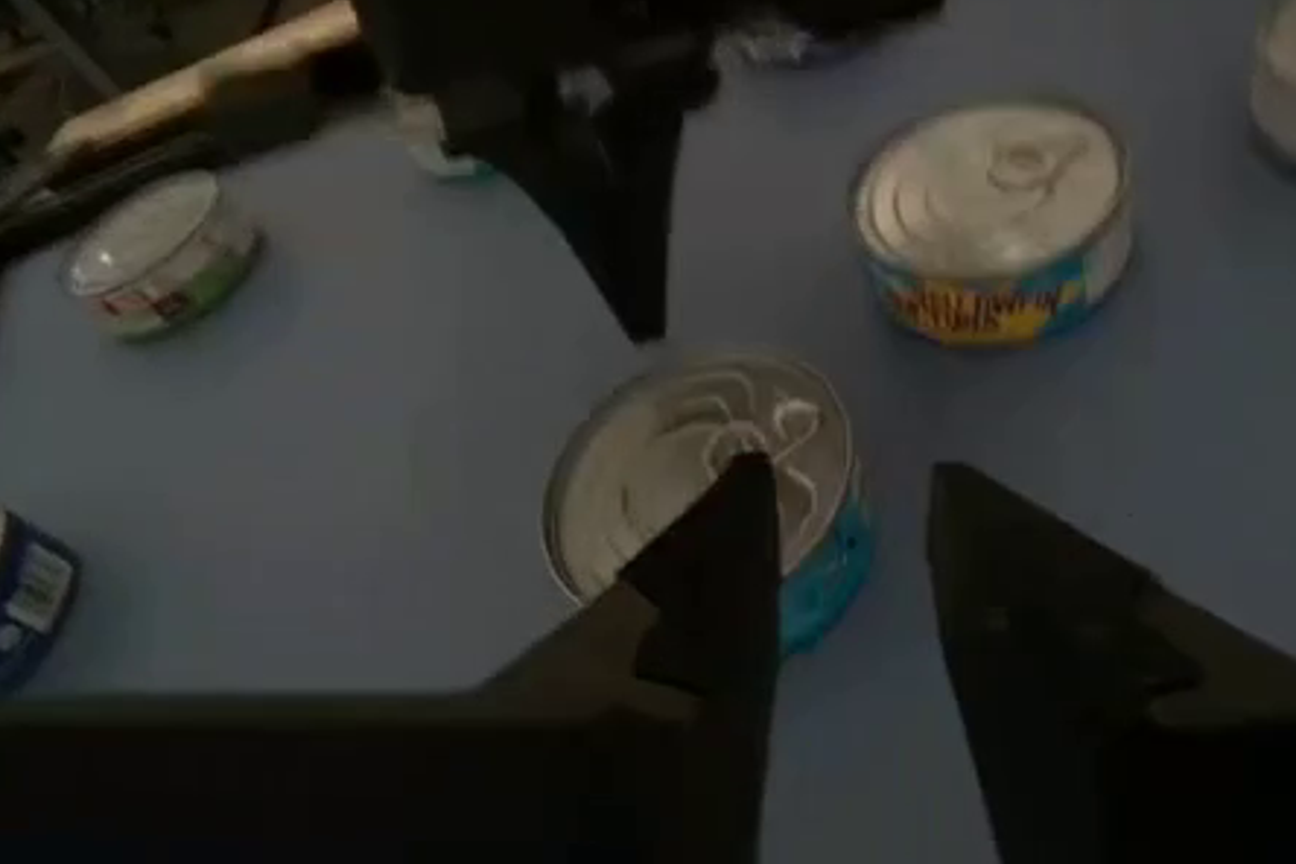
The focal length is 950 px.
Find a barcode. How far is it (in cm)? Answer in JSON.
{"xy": [39, 596], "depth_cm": 32.4}
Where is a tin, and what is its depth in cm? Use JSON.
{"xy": [993, 211], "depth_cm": 27.8}
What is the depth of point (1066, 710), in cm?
7.0
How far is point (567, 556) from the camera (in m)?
0.239
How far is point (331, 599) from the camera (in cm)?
30.1
